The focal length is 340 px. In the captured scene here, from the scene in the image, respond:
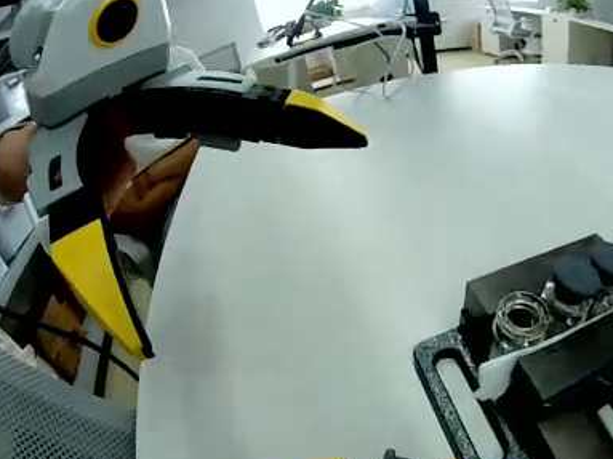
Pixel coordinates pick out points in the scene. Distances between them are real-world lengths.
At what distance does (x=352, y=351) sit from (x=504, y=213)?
13.8cm

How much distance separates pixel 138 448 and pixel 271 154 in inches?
13.15

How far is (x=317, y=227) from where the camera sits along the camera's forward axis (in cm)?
25.2

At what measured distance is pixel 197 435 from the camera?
151 mm

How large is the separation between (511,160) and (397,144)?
11.3 centimetres

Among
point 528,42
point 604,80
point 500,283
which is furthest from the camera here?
point 528,42

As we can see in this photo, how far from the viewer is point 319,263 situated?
220 mm

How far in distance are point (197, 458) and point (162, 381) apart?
63mm

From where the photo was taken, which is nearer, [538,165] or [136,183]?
[538,165]

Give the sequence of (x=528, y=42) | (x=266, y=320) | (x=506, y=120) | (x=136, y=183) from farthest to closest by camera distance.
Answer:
(x=528, y=42) → (x=136, y=183) → (x=506, y=120) → (x=266, y=320)

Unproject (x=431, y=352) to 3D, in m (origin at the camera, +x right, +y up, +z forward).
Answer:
(0.056, -0.055, 0.138)

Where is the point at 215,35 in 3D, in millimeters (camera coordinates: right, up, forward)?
(-1212, 2359, 3534)

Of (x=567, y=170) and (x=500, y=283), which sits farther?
(x=567, y=170)

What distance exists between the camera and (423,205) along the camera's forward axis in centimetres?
23.3

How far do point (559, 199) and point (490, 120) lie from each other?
163mm

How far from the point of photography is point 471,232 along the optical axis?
0.196 metres

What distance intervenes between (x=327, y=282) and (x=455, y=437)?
0.391ft

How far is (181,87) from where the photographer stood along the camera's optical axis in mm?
168

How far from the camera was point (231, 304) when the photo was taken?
0.720 ft

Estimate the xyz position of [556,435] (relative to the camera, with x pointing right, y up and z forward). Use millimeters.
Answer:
(82, -67, 74)

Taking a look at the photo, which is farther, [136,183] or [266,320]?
[136,183]

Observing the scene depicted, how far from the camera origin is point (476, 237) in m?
0.191

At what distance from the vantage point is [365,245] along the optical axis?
218 millimetres
